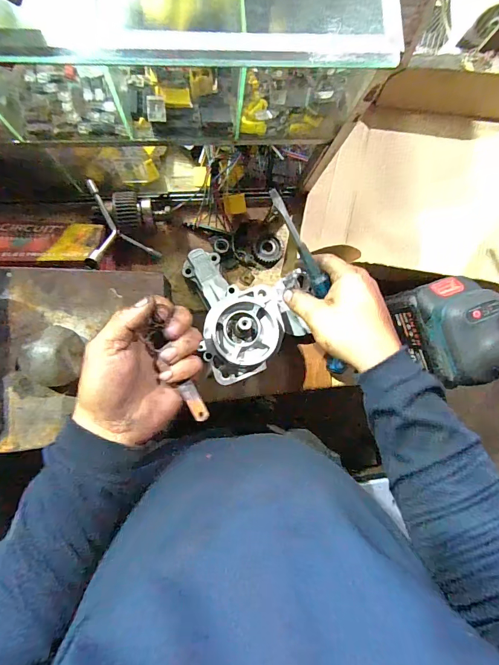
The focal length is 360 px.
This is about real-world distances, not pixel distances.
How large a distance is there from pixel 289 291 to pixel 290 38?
227 millimetres

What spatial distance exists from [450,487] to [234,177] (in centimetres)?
42.6

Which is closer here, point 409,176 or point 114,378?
point 114,378

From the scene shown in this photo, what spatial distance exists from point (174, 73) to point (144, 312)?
223 millimetres

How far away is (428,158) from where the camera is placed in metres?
0.509

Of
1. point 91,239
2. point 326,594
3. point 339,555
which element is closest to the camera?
point 326,594

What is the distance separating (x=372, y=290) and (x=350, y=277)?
0.96 inches

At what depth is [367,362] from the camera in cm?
32.6

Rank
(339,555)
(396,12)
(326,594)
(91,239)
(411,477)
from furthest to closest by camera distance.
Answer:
(91,239) → (411,477) → (396,12) → (339,555) → (326,594)

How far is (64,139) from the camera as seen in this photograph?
329 millimetres

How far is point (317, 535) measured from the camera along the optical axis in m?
0.231

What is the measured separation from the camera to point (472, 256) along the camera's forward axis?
47.3 centimetres

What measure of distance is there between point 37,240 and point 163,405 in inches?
10.14

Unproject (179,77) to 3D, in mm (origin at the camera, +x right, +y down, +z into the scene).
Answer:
(-65, -234, 326)

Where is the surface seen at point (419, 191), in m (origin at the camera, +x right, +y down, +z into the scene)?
(0.244, -0.202, 0.509)

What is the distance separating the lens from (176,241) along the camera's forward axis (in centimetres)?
49.2

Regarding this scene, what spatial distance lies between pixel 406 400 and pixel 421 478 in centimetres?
7.1

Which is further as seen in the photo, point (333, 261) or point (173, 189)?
point (173, 189)

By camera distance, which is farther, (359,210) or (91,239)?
(359,210)

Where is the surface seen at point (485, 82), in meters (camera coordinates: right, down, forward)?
(0.306, -0.325, 0.461)

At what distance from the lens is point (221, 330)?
0.409 metres

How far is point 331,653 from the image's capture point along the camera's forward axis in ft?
0.554

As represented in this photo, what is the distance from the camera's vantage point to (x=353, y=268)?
349 mm
